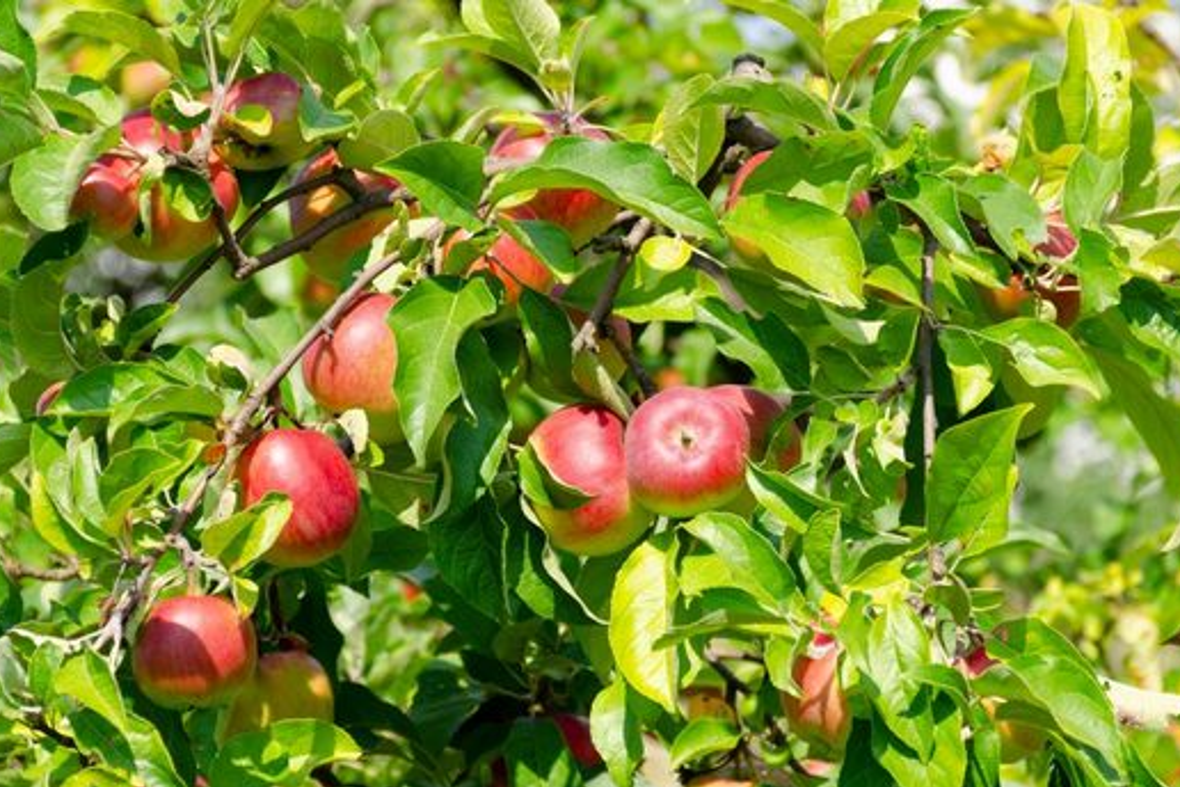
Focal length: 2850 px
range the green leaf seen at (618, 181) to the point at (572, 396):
0.18 meters.
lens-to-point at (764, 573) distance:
1.41 meters.
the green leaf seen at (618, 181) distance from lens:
1.44 meters.
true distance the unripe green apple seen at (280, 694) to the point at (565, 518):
0.23 meters.
